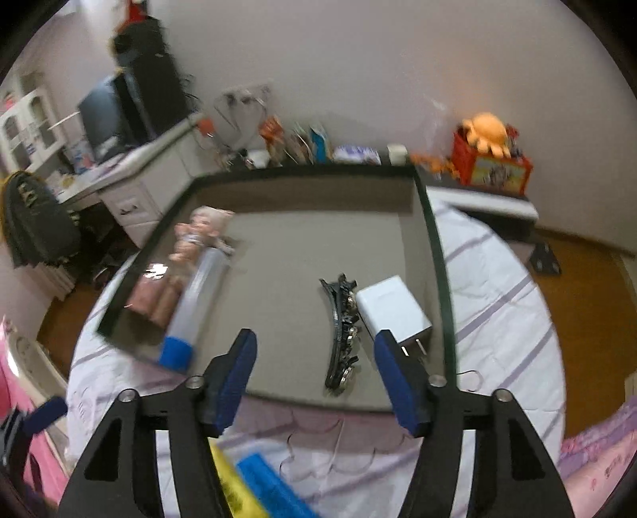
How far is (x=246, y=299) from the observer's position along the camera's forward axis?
0.220 meters

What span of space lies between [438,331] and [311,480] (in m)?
0.132

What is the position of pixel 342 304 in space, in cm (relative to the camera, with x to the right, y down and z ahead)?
(2.2, 2.5, 18.9)

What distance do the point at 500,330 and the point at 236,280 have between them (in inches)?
9.90

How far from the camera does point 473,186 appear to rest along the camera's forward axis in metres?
0.786

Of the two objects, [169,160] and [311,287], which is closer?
[311,287]

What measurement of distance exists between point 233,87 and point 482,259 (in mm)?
1160

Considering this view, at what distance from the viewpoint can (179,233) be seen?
23.3 cm

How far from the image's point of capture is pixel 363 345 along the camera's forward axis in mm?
176

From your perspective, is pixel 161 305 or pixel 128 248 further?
pixel 128 248

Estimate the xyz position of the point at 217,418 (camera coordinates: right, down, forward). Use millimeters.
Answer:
(-29, 45, 61)

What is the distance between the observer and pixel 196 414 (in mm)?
60

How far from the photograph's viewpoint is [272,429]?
0.150m

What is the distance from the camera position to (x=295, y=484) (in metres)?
0.121

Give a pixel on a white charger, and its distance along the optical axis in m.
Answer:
[392, 311], 0.167 m

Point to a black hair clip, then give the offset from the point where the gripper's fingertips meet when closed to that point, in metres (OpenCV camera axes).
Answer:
[342, 331], offset (0.020, 0.006, 0.048)

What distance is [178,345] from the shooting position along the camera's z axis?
180 mm

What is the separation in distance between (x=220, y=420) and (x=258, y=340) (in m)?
0.132

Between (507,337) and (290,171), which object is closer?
(507,337)
